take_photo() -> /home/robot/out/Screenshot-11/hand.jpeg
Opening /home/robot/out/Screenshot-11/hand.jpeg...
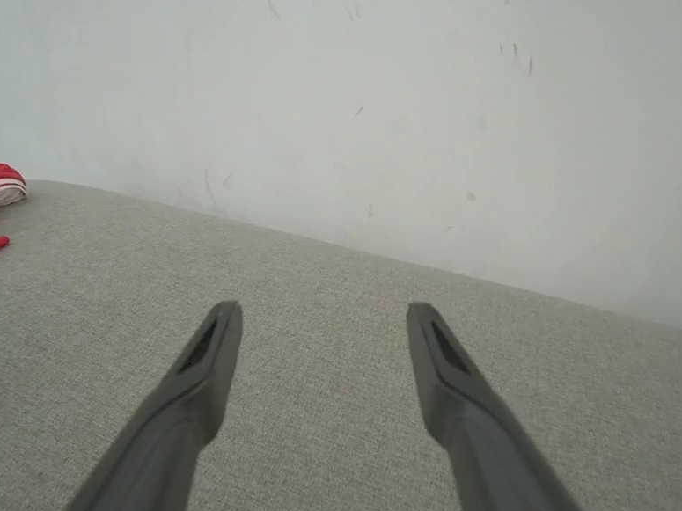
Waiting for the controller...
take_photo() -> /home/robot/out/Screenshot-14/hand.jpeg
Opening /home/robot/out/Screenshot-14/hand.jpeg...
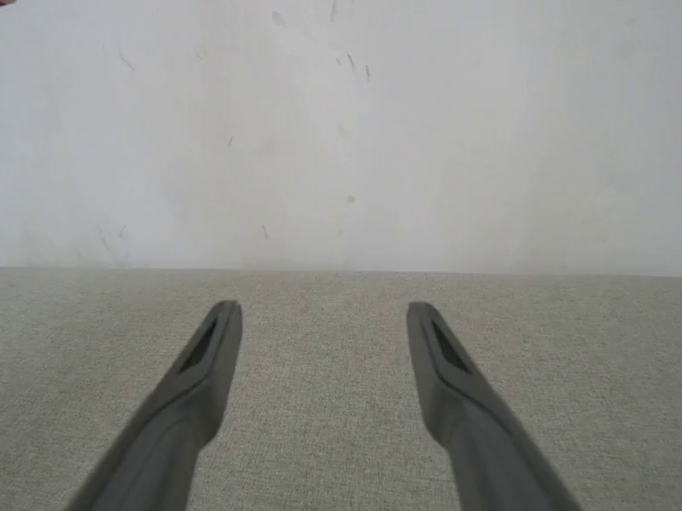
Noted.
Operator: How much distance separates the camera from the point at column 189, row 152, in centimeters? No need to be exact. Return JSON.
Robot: {"result_cm": 56}
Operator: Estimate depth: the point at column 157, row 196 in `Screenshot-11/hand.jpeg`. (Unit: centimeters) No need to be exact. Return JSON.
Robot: {"result_cm": 72}
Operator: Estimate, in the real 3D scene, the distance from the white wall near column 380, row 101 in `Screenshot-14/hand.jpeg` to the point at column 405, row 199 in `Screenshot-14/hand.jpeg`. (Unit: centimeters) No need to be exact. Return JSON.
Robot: {"result_cm": 12}
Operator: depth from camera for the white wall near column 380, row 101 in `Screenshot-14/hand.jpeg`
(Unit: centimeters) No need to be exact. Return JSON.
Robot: {"result_cm": 50}
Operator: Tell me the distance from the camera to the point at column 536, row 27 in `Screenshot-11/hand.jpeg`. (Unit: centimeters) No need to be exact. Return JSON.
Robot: {"result_cm": 43}
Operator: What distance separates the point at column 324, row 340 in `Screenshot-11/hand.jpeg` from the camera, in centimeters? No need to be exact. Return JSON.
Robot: {"result_cm": 33}
